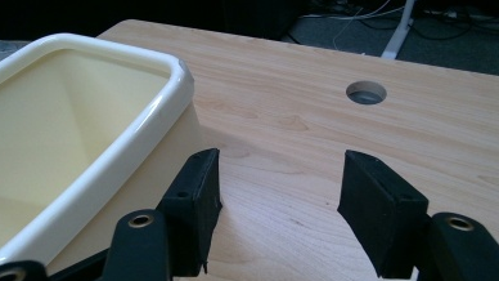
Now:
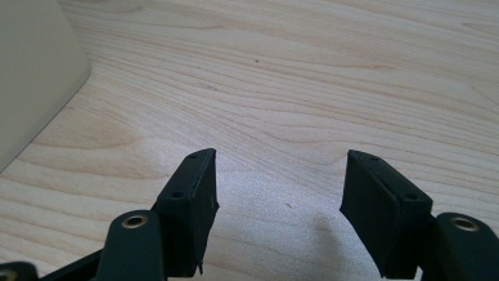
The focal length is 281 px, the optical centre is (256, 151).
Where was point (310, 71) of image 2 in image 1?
hidden
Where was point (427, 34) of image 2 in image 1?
[449, 184]
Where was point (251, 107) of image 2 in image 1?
[324, 240]
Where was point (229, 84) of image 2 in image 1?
[310, 221]
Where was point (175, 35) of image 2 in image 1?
[272, 178]
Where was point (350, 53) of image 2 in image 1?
hidden
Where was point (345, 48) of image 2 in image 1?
hidden
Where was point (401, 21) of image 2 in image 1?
[430, 171]
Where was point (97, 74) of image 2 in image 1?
[227, 206]
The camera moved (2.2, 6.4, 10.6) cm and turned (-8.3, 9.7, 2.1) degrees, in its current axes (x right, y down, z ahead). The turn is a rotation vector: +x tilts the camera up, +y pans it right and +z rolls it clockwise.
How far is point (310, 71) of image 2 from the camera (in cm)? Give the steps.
Same point in image 1: hidden, so can't triangulate
Estimated depth ≈ 16.8 cm
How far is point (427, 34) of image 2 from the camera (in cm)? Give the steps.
Same point in image 1: (449, 184)
Lens distortion: small
Corrected for the turn = (449, 184) rotated by (8.3, -9.7, -2.1) degrees = (385, 136)
Shift in y = 136 − 34 = 102 px
Pixels from centre = 136 − 151 = -15 px
Depth = (focal length × move down − pixels from centre × move ahead) ÷ shift = (281 × 6.4 − (-15) × 10.6) ÷ 102 = (1798.4 − (-159)) ÷ 102 = 1957.4 ÷ 102 = 19.2 cm
